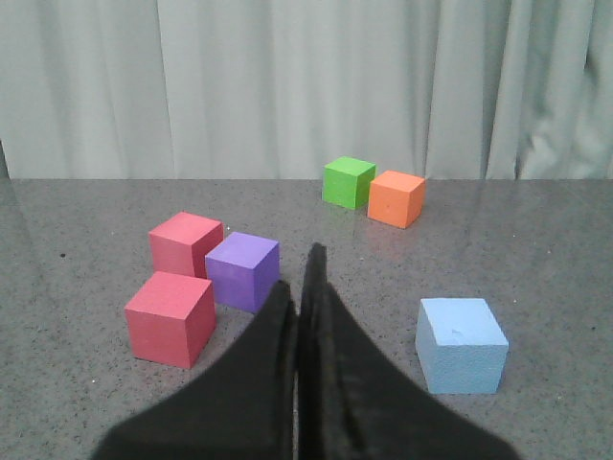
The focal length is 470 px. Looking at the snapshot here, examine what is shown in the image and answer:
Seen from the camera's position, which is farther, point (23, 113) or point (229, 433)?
point (23, 113)

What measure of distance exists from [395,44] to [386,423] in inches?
29.21

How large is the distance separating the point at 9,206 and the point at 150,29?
35.2 centimetres

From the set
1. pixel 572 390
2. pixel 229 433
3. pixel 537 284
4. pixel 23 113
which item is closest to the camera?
pixel 229 433

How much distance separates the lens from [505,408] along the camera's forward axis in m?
0.41

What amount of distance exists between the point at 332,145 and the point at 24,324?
20.39 inches

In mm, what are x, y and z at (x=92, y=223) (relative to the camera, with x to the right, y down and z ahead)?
(-313, 22, 689)

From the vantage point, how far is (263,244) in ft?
1.72

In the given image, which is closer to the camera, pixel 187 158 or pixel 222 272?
pixel 222 272

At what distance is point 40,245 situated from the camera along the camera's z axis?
2.082ft

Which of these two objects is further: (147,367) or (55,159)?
(55,159)

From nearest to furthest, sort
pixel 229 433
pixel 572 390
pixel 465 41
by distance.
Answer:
pixel 229 433 → pixel 572 390 → pixel 465 41

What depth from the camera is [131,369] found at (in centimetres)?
44.3

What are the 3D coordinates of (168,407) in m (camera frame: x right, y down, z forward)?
(-0.019, 0.027, 0.063)

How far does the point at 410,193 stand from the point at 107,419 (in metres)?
0.45

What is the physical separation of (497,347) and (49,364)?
407 mm

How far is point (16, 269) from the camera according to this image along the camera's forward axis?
1.918ft

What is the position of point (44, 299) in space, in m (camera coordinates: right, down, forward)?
(-0.296, 0.102, 0.534)

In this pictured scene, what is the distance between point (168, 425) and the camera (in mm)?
58

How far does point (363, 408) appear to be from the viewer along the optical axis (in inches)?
2.60

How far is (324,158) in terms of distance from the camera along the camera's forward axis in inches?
32.34

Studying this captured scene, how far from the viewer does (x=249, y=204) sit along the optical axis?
2.445 feet

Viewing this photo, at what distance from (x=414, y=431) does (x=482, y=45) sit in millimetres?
773
